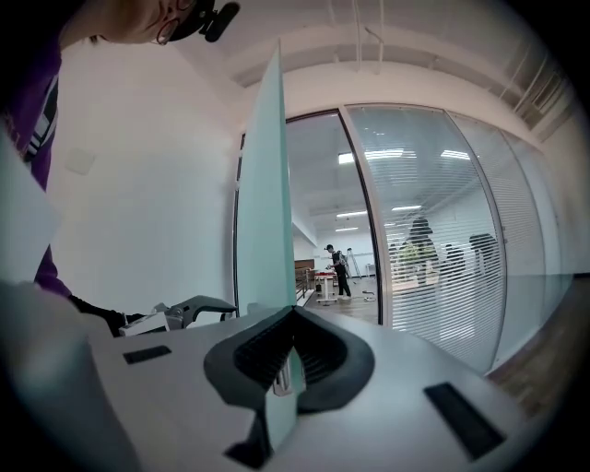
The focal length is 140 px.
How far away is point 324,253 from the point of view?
3.643m

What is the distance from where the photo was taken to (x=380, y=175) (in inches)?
28.89

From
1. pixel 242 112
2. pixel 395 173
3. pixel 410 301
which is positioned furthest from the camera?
pixel 242 112

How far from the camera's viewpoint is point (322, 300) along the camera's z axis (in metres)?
3.270

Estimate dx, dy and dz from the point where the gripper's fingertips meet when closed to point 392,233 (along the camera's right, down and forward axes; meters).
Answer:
(0.538, -0.067, 0.561)

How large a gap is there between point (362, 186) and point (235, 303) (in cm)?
108.1

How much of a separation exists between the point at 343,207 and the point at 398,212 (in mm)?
2944

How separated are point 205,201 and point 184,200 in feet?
0.456

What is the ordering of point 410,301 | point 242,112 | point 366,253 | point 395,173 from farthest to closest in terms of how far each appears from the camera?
point 366,253
point 242,112
point 395,173
point 410,301

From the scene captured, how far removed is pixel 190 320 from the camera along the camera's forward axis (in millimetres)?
171

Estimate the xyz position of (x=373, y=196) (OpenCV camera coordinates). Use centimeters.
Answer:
(43.1, -21.6, 68.5)

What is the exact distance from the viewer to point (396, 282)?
620mm

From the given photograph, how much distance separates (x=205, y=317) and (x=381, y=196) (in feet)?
3.965

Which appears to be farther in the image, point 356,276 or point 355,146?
point 356,276

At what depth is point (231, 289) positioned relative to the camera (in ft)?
2.754

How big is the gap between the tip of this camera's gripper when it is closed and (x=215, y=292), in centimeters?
83.8

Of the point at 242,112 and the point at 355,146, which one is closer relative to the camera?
the point at 355,146

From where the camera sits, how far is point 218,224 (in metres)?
0.822

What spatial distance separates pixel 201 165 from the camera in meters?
0.716

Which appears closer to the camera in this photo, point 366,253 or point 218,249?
point 218,249

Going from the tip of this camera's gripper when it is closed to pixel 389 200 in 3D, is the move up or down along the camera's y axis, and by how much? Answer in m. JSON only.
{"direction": "up", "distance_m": 0.260}

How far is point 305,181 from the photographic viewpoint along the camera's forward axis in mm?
2849

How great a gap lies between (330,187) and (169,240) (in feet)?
9.964

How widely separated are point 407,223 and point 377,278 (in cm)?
36.0

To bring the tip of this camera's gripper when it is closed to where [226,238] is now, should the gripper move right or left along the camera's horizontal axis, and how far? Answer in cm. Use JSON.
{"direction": "left", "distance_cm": 44.2}

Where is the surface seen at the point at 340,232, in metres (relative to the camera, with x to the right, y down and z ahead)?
(1.236, -0.096, 3.643)

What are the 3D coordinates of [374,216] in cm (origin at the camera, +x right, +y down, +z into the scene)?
(41.9, -10.6, 66.7)
